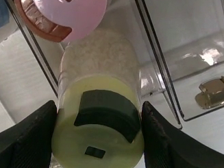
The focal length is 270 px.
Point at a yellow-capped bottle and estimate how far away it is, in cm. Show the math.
Location: (95, 147)
Edge pixels: (59, 104), (140, 104)
Span in pixels = 140 - 59 = 81 px
Actual span ≈ 4.3 cm
Depth = focal length · actual span / span in pixels = 270 · 4.3 / 81 = 14.3 cm
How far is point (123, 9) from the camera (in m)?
0.245
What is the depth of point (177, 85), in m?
0.278
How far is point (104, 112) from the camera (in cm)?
12.5
